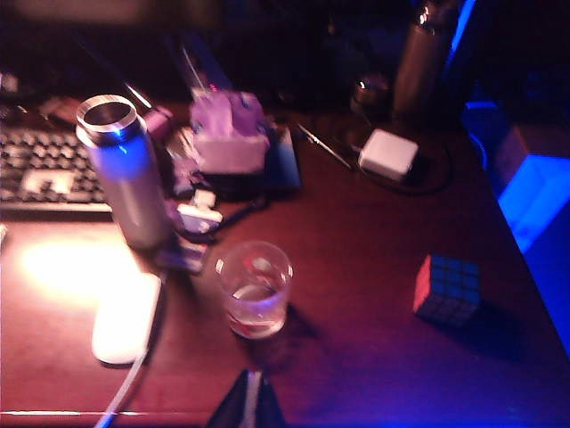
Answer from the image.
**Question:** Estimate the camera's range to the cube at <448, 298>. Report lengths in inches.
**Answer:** 18.2 inches.

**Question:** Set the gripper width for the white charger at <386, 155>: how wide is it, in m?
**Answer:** 0.082 metres.

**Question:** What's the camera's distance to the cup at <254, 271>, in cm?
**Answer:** 49.4 centimetres.

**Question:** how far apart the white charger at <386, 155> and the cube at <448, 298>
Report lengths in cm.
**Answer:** 28.0 centimetres.

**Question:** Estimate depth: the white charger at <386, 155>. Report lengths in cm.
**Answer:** 66.4 centimetres.

